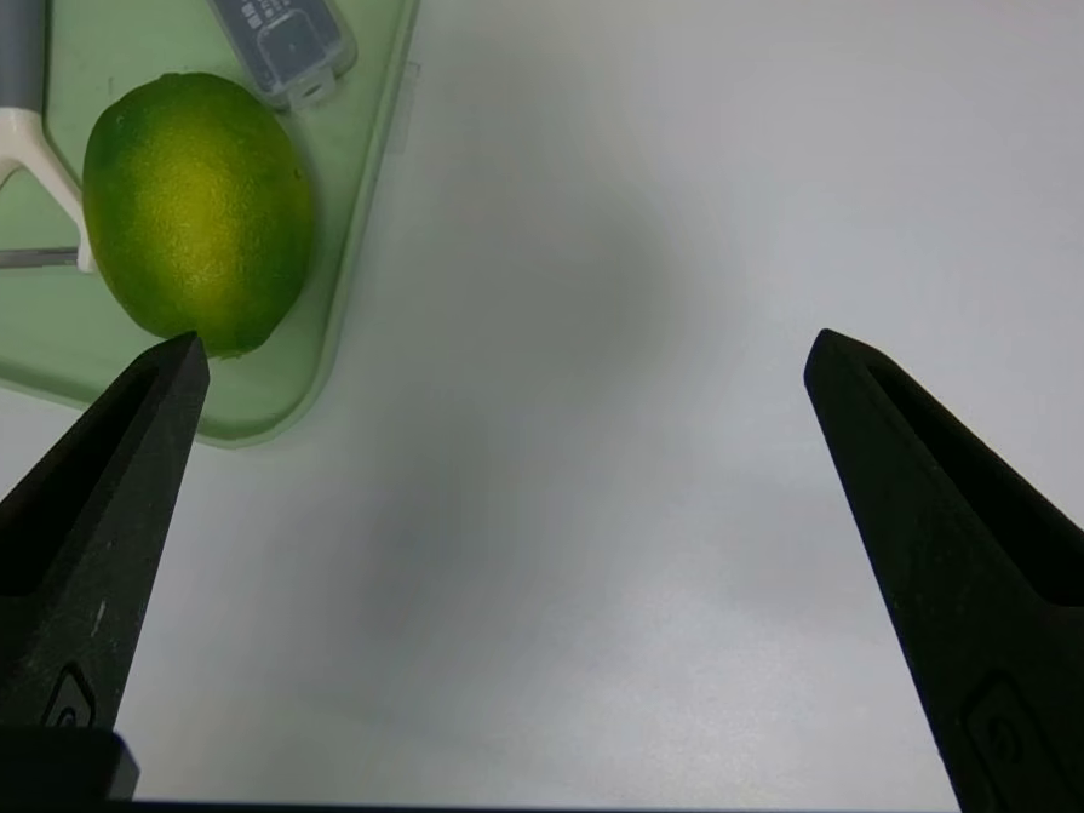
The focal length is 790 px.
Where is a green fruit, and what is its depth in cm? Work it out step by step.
Position in the image: (195, 183)
Edge pixels: (85, 215), (313, 215)
Span in the image = 313 − 85 = 228 px
Real span ≈ 6.4 cm
Depth = focal length × real span ÷ span in the image = 790 × 6.4 ÷ 228 = 22.2 cm
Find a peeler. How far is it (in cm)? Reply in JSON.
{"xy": [18, 38], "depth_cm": 27.4}
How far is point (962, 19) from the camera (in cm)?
23.2
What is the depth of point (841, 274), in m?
0.24
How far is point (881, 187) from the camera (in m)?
0.23
